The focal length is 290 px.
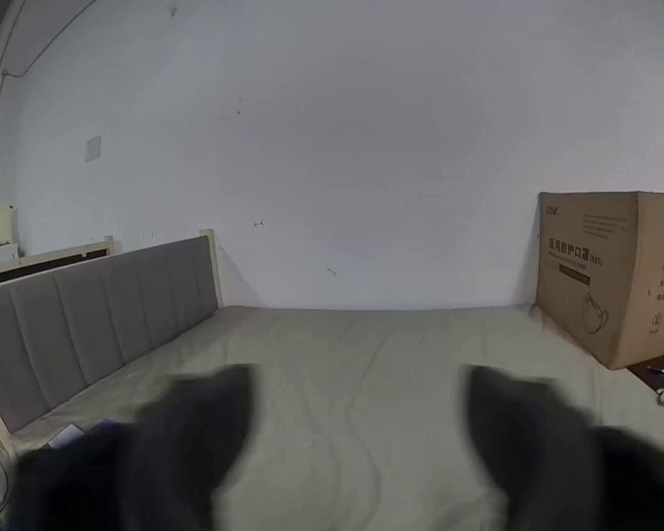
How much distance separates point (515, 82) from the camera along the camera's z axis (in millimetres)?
896

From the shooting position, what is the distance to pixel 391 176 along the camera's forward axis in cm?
112.8

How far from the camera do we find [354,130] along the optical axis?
44.07 inches

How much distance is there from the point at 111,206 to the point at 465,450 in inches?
84.94

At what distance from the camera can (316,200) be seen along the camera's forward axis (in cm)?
122.0

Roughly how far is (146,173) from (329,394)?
155.3 centimetres

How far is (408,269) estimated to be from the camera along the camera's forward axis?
1.19 meters

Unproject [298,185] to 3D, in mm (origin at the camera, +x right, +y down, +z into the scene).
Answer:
(-153, -348, 1226)

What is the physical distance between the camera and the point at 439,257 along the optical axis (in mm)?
1153

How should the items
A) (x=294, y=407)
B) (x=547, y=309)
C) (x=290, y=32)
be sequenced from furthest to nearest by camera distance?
1. (x=290, y=32)
2. (x=547, y=309)
3. (x=294, y=407)

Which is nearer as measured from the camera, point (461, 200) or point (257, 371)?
point (257, 371)

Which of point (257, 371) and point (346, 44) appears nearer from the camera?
point (257, 371)

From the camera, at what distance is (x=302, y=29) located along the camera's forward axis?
105.8 centimetres

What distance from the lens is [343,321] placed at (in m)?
1.14

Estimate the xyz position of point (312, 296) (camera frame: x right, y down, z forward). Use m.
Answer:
(-0.089, 0.144, 1.318)

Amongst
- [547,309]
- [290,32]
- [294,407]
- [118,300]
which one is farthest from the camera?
[290,32]

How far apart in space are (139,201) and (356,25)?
4.995ft

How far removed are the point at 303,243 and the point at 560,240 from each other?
1.07 m

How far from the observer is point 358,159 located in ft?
3.75

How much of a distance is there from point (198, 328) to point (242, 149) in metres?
0.83

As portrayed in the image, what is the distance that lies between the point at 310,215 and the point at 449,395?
904 millimetres

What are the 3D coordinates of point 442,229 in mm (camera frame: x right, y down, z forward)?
(456, -148, 1125)

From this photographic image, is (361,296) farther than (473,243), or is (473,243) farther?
(361,296)
